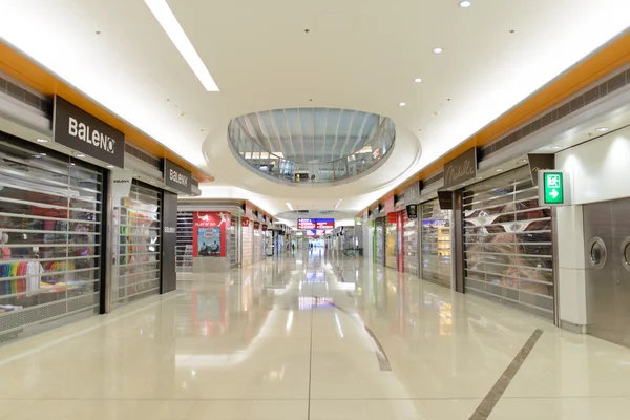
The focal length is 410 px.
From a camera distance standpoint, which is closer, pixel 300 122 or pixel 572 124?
pixel 572 124

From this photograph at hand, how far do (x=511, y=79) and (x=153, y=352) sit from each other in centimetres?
650

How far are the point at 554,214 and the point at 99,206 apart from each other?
857cm

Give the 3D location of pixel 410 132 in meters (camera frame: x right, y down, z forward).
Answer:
(2.27, -1.84, 9.75)

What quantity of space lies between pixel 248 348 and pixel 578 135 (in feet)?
17.9

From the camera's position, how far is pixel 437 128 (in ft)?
29.7

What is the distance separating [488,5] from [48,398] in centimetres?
583

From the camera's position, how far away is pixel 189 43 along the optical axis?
5270mm

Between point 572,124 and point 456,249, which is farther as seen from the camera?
point 456,249

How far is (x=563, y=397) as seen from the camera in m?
3.66

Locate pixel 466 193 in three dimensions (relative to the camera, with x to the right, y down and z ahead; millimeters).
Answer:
(4072, -437, 10977)

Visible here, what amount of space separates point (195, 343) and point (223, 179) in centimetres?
1085

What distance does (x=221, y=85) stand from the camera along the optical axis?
6594 mm

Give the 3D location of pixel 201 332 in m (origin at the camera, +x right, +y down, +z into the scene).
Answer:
(-1.76, 1.89, 6.33)

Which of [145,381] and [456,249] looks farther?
[456,249]

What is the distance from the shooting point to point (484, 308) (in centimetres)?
862

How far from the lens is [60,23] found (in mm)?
4781

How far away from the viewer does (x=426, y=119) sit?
8.45 m

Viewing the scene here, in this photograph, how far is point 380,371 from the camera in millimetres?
4387

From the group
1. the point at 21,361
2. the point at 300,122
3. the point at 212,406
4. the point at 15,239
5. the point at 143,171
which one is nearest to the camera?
the point at 212,406

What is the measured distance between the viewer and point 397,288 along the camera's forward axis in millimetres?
12227

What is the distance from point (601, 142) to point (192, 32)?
578 cm

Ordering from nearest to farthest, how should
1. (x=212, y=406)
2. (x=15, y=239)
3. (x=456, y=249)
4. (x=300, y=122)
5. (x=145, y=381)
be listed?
(x=212, y=406), (x=145, y=381), (x=15, y=239), (x=456, y=249), (x=300, y=122)
